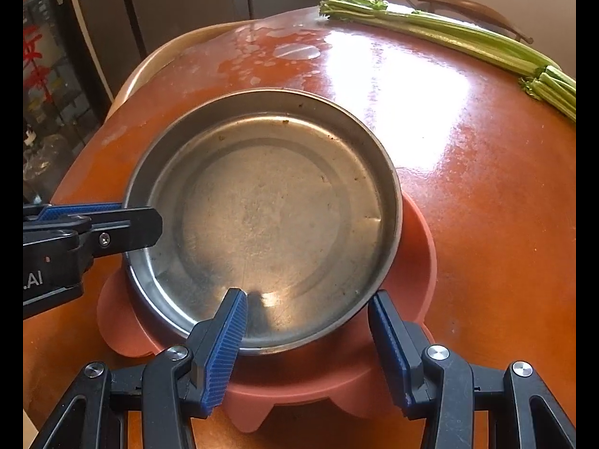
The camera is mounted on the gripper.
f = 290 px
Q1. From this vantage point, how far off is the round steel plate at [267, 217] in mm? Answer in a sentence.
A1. The depth is 149 mm.

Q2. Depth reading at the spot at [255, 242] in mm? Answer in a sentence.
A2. It's about 144 mm away.

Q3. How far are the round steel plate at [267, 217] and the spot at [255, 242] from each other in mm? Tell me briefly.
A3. About 15 mm apart.

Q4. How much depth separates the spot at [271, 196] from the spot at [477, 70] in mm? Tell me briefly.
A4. Looks like 163 mm.

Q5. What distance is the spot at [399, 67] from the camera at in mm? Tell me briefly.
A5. Approximately 304 mm.

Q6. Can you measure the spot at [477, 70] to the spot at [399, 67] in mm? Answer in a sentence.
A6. It's about 132 mm.

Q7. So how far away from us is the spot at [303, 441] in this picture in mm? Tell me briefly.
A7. About 111 mm from the camera.

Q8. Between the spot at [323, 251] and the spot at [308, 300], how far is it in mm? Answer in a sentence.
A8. It comes to 25 mm.

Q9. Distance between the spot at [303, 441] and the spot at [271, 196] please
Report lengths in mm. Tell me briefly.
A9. 125 mm

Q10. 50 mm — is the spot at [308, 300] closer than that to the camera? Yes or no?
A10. no

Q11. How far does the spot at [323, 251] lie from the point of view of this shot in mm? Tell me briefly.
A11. Depth: 140 mm.

